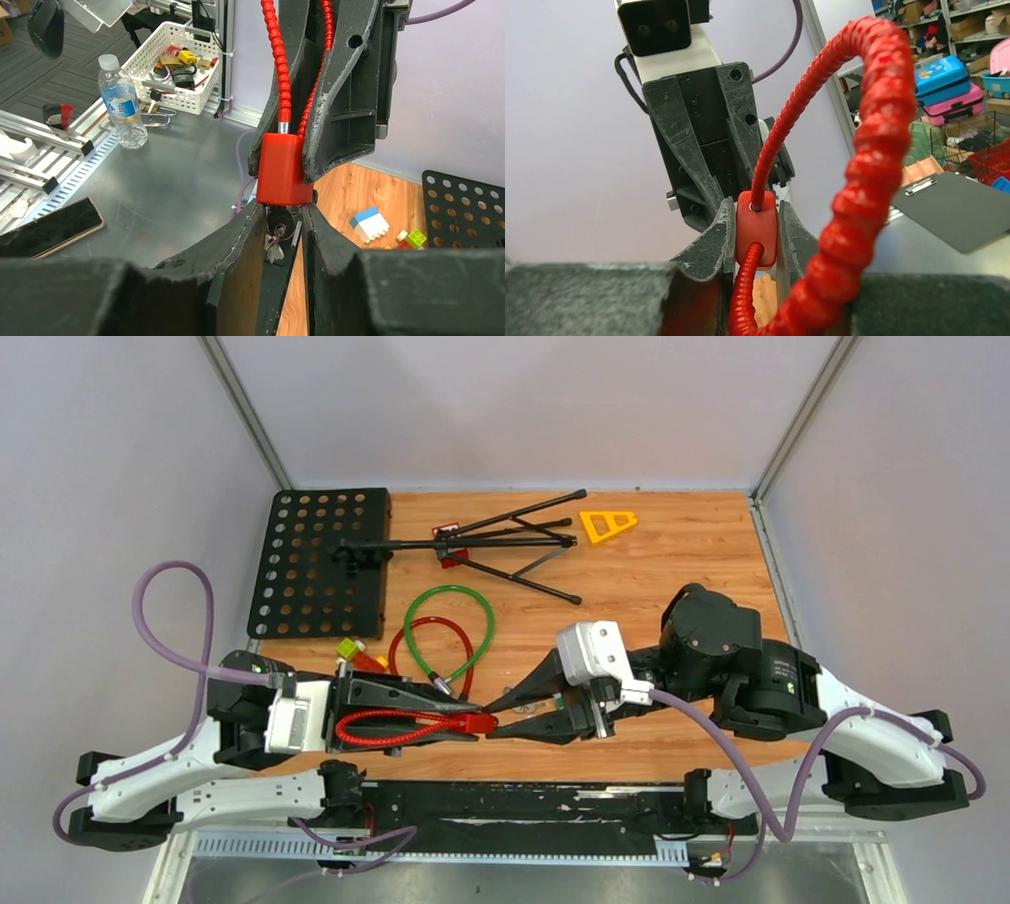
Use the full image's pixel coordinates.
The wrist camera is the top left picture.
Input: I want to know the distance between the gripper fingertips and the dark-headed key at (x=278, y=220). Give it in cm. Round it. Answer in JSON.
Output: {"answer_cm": 1}
